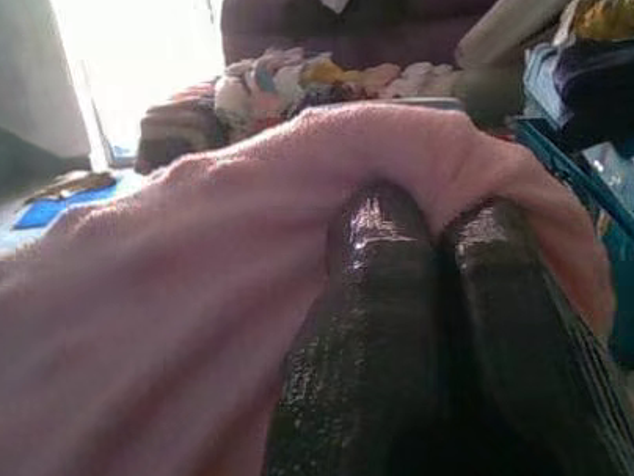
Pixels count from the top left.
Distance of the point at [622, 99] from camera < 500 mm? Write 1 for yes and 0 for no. 0
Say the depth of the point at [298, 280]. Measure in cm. 10.1 cm.
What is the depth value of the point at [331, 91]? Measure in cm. 200.8 cm.
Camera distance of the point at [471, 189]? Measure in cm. 9.2 cm.
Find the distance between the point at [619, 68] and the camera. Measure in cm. 78.4 cm.
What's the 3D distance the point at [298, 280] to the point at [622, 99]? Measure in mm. 811 mm.
